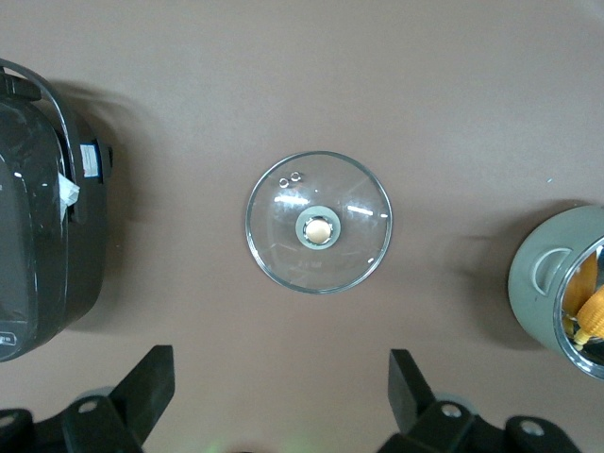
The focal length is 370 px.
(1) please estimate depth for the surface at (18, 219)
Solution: 17.1 in
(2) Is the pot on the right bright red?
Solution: No, it's pale green.
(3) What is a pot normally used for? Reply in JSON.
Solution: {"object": "pot", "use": "cooking food"}
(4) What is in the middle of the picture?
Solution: It is a round, clear glass lid with a knob.
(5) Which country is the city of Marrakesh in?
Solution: Marrakesh is in Morocco.
